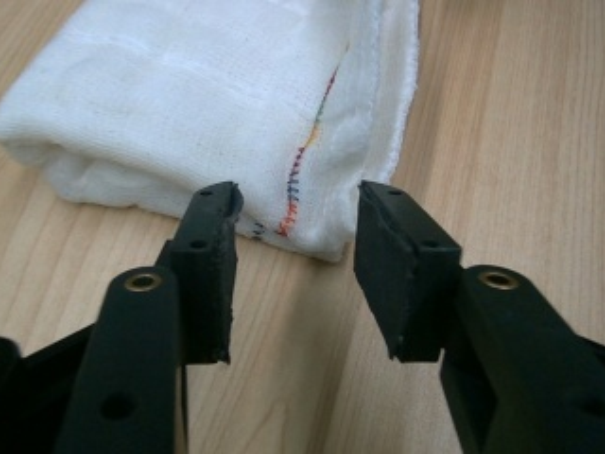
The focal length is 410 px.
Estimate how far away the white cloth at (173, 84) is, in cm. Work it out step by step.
True size ~ 13.5 cm
Edges: (40, 53), (401, 137)
Size in pixels = sqrt((401 - 40)**2 + (137 - 53)**2) = 371 px
Depth = focal length * true size / size in pixels = 410 * 13.5 / 371 = 14.9 cm
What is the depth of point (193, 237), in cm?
8.2
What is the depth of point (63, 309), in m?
0.137
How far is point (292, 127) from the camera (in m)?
0.139
